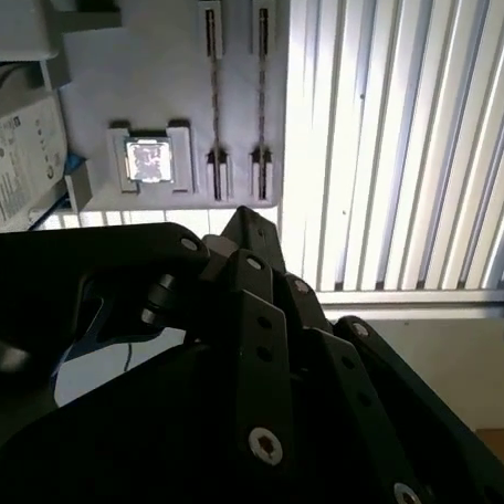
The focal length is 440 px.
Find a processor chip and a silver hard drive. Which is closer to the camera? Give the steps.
Processor chip: at (147, 161), depth ≈ 34.6 cm
Silver hard drive: at (4, 170), depth ≈ 26.1 cm
Compare the depths: 26.1 < 34.6
Closer to the camera: silver hard drive
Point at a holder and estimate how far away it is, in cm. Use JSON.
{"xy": [159, 71], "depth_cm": 32.4}
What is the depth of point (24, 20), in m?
0.187
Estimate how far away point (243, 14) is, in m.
0.305
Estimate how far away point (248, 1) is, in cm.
30.1
